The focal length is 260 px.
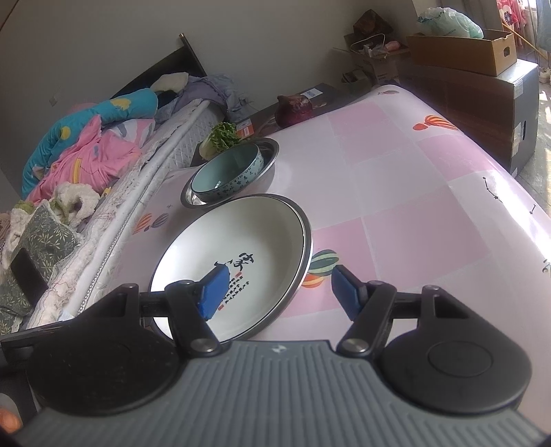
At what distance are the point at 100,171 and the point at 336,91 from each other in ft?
2.786

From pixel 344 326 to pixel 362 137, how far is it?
29.1 cm

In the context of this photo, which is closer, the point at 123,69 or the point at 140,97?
the point at 140,97

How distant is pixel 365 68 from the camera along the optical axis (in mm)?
1455

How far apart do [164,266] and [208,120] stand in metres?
1.320

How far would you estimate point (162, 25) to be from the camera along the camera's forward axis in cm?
137.2

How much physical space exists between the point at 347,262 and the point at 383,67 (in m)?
1.506

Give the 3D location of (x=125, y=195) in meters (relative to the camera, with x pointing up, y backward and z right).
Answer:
(0.041, -0.635, -0.436)

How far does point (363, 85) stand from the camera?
4.640ft

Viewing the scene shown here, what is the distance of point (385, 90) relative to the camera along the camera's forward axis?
0.501m

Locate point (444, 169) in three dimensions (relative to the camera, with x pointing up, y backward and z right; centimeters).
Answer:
(4.7, -24.9, 19.1)

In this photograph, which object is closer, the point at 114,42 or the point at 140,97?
the point at 140,97

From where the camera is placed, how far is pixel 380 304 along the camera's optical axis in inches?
2.99

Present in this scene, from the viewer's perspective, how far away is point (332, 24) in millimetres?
1437

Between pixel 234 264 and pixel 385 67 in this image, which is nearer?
pixel 234 264

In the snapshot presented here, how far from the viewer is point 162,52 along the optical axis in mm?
1504

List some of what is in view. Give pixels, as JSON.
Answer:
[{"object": "teal bowl", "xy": [229, 172]}]

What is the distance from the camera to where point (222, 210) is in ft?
1.045
